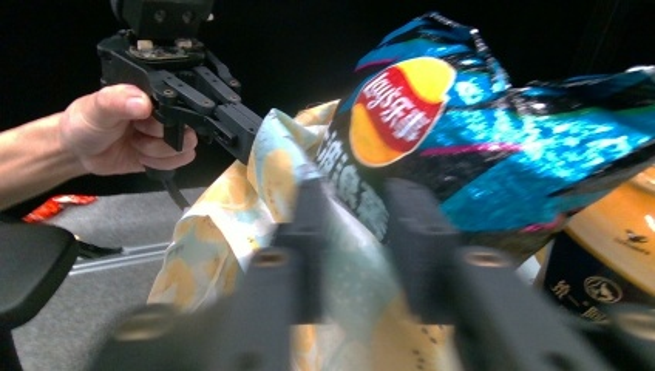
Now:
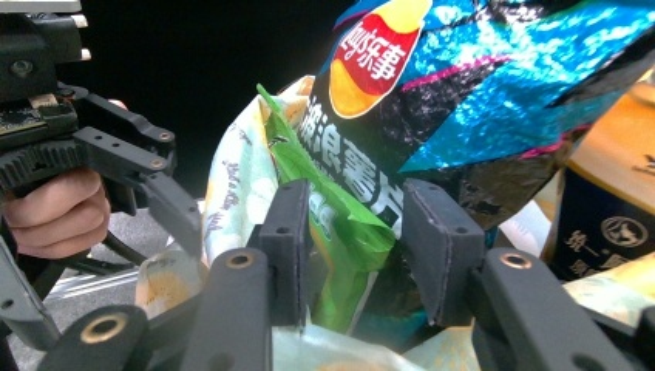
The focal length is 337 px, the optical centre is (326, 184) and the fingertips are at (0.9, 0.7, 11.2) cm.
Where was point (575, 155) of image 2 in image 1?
[570, 223]
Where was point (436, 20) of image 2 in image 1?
[459, 98]
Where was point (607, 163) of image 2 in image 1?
[595, 232]
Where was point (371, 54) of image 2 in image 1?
[395, 112]
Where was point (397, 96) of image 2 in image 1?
[418, 158]
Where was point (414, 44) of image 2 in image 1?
[438, 115]
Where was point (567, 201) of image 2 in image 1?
[556, 254]
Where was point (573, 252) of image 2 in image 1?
[557, 298]
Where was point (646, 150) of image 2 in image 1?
[631, 226]
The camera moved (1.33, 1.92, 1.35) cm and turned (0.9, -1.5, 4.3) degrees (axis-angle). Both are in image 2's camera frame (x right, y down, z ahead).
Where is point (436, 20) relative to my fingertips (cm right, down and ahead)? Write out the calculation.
Same point in image 1: (459, 98)
Lens distortion: small
With the camera's turn undone = (459, 98) rotated by (-0.9, 1.5, -4.3) degrees = (462, 93)
Shift in y = 93 - 20 = 73 px
Pixels from centre = 93 - 184 = -91 px
Depth = (focal length * move down - pixels from centre * move ahead) / shift = (337 * 1.92 - (-91) * 1.35) / 73 = (647.04 - (-122.85)) / 73 = 769.89 / 73 = 10.5 cm
Right of the camera = (x - centre x) * depth / focal length = (436 - 326) * 10.5 / 337 = 3.4 cm
Down from the camera = (y - centre y) * depth / focal length = (20 - 184) * 10.5 / 337 = -5.1 cm
From the fingertips = (right, down, depth) - fingertips = (3.4, -5.1, 10.5) - (0.9, 0.7, 11.2) = (2.5, -5.8, -0.7) cm
Between the fingers? no
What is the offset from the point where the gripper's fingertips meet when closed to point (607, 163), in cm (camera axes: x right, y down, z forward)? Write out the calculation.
Same point in image 1: (595, 232)
Lens distortion: small
With the camera's turn undone = (595, 232) rotated by (-0.9, 1.5, -4.3) degrees = (613, 217)
Shift in y = 217 - 163 = 54 px
Pixels from centre = 217 - 184 = 33 px
Depth = (focal length * move down - pixels from centre * move ahead) / shift = (337 * 1.92 - 33 * 1.35) / 54 = (647.04 - 44.55) / 54 = 602.49 / 54 = 11.2 cm
Right of the camera = (x - centre x) * depth / focal length = (607 - 326) * 11.2 / 337 = 9.3 cm
Down from the camera = (y - centre y) * depth / focal length = (163 - 184) * 11.2 / 337 = -0.7 cm
From the fingertips = (right, down, depth) - fingertips = (9.3, -0.7, 11.2) - (0.9, 0.7, 11.2) = (8.4, -1.4, 0.0) cm
Between the fingers? no
